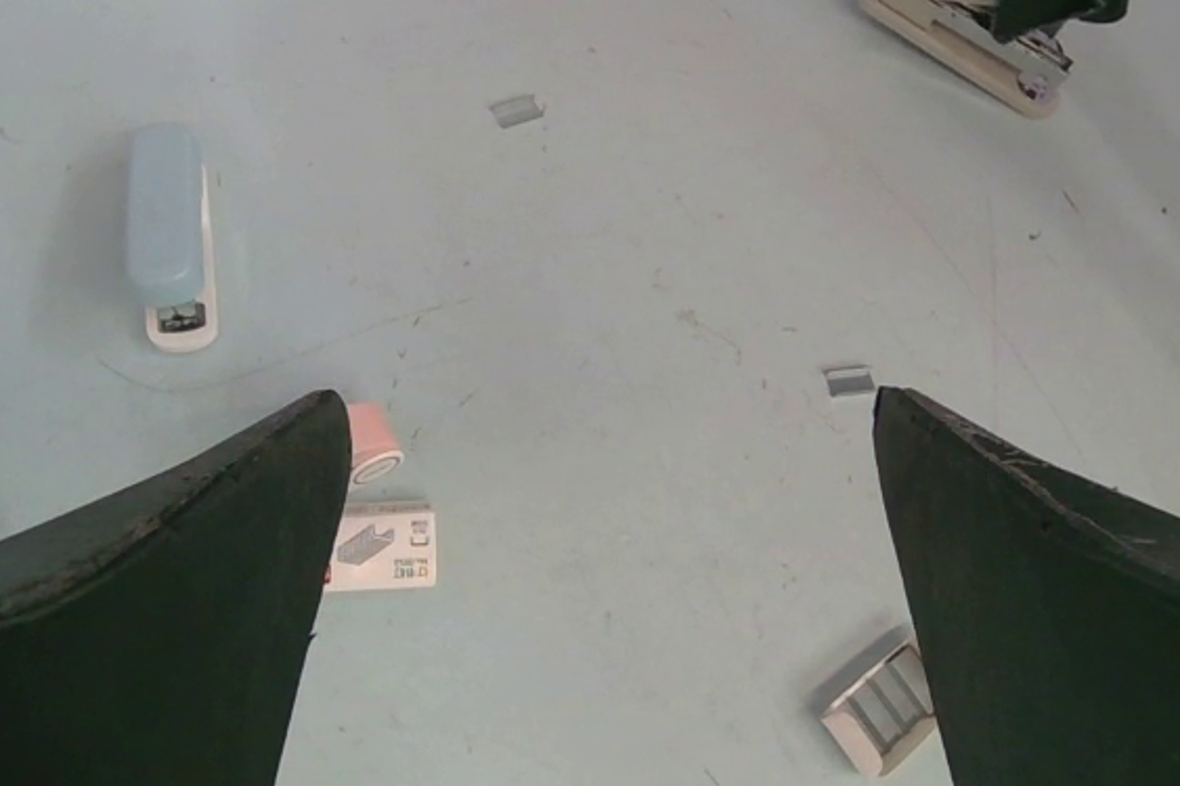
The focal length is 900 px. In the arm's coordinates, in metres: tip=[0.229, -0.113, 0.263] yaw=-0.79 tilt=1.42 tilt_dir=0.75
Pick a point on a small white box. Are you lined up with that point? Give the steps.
Small white box: at (384, 548)
Where the gripper would land if lowered vertically: (494, 658)
Error right in the image ≈ -0.048 m
Error up in the image ≈ 0.038 m
Image right, in the arm's axes = (cos(yaw), sin(yaw)) = (cos(-0.79), sin(-0.79)) = (0.704, -0.710)
Image up, in the arm's axes = (-sin(yaw), cos(yaw)) = (0.710, 0.704)
Move = error right × image right + error up × image up = -0.048 × (0.704, -0.710) + 0.038 × (0.710, 0.704) = (-0.007, 0.061) m
New position = tip + move = (0.229, -0.113) + (-0.007, 0.061) = (0.222, -0.052) m
Distance to move = √((-0.007)² + 0.061²) = 0.061 m
Lined up (within 0.02 m)? 0.061 ≥ 0.02, so no
